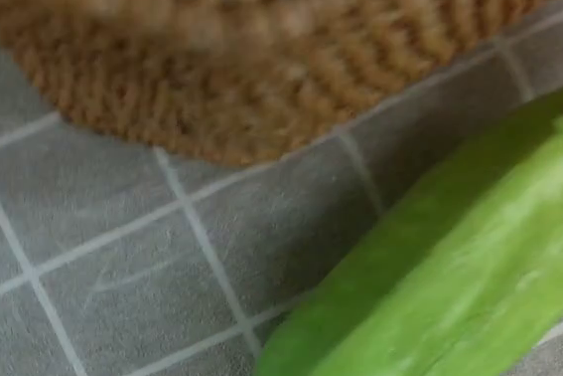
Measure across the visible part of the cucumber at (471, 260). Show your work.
Actual span ≈ 4.4 cm
Edges: (406, 196), (544, 333)
Span in pixels = √((544 - 406)² + (333 - 196)²) = 194 px
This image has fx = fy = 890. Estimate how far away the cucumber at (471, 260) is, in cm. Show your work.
Depth = focal length · actual span / span in pixels = 890 · 4.4 / 194 = 20.2 cm
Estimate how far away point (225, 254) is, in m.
0.253
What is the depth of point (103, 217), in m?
0.254
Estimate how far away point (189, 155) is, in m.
0.246
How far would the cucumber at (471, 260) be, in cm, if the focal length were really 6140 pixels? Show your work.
Depth = focal length · actual span / span in pixels = 6140 · 4.4 / 194 = 139.3 cm
